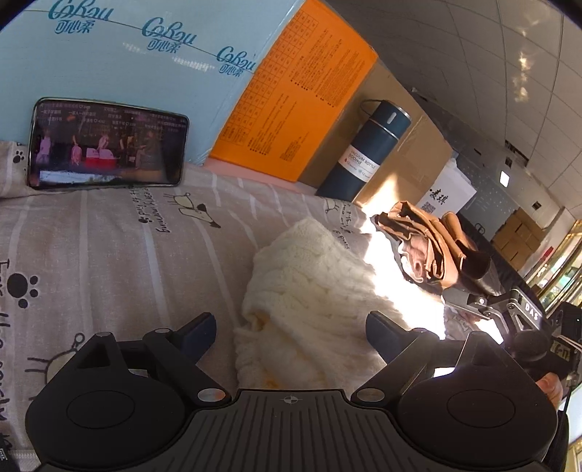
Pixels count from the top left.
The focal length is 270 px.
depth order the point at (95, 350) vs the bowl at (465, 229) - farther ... bowl not found
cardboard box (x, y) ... (411, 159)
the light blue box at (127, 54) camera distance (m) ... 0.143
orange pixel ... no orange in view
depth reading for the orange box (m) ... 0.374
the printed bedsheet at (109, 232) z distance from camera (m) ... 0.146
